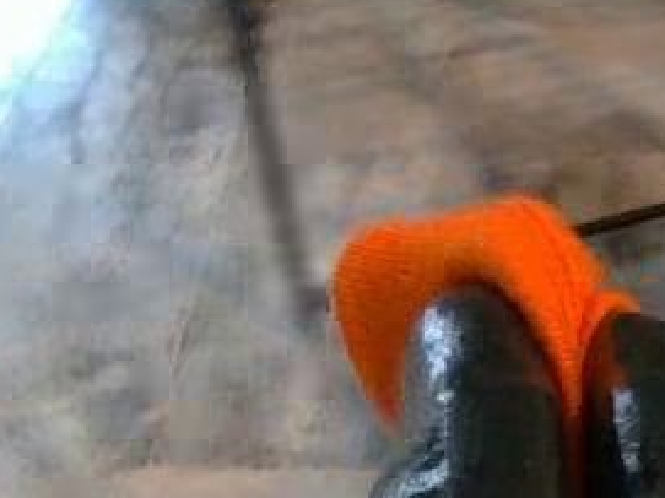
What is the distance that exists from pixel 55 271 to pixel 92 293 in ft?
0.181

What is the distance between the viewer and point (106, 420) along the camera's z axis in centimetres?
95.0

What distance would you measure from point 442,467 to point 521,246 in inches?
1.00

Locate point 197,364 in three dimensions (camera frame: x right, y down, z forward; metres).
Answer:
(-0.128, 0.113, 0.992)

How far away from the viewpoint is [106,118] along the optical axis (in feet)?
4.199

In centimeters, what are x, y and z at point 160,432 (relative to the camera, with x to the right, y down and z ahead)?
(-15.4, 16.9, 93.7)

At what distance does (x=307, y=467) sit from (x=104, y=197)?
442 millimetres

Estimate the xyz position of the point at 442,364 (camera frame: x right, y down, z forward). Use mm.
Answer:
(9, 9, 76)

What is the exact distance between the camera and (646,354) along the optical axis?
0.244 feet

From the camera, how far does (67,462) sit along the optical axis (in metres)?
0.924

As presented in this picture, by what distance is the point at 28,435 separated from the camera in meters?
0.946

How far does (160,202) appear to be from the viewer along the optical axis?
116.3cm

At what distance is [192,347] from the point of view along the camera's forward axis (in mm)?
1007

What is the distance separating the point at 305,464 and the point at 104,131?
1.822 feet

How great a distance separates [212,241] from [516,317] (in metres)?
1.041

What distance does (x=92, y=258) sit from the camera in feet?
3.621

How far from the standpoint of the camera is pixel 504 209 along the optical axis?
3.42 inches

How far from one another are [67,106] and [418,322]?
50.18 inches
